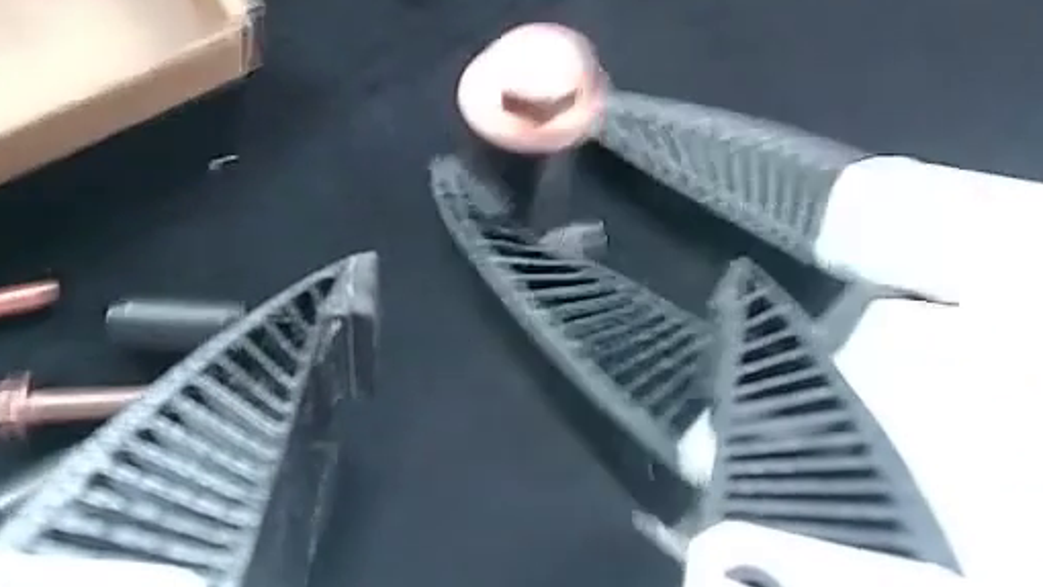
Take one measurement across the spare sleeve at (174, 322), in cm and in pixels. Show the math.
Physical size ≈ 1.5 cm
Edge pixels: (173, 350), (175, 299)
Size in the image = √((175 - 173)² + (350 - 299)²) = 51 px
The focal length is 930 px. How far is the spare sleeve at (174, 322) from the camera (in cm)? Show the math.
Distance from the camera = focal length · physical size / size in the image = 930 · 1.5 / 51 = 27.4 cm
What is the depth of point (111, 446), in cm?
9.0
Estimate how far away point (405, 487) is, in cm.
28.4
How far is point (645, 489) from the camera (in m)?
0.298
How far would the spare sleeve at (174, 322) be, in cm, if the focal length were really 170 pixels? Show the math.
Distance from the camera = focal length · physical size / size in the image = 170 · 1.5 / 51 = 5.0 cm
